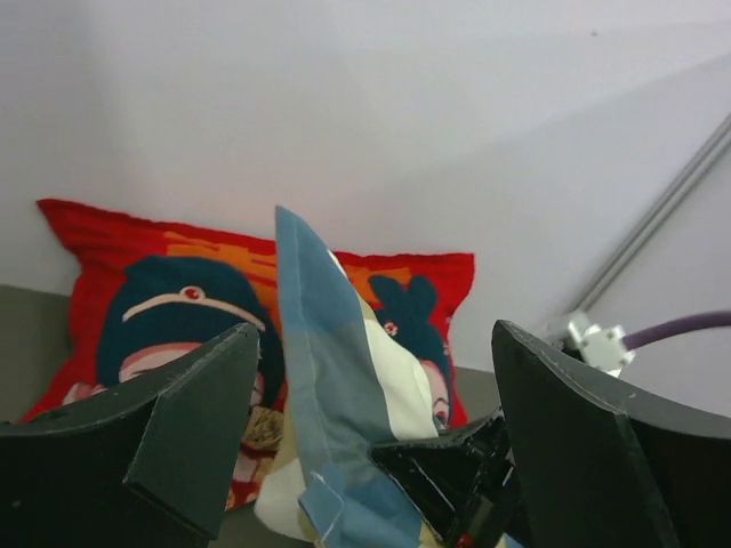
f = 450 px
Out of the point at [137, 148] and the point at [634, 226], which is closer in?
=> The point at [137, 148] is nearer the lens.
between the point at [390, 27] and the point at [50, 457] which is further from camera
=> That would be the point at [390, 27].
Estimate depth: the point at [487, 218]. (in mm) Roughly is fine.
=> I'd say 844 mm.
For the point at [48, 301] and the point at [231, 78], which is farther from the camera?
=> That's the point at [48, 301].
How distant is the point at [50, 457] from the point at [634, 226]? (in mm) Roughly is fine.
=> Just about 1083 mm.
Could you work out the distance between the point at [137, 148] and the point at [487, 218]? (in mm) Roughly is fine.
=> It's about 596 mm.
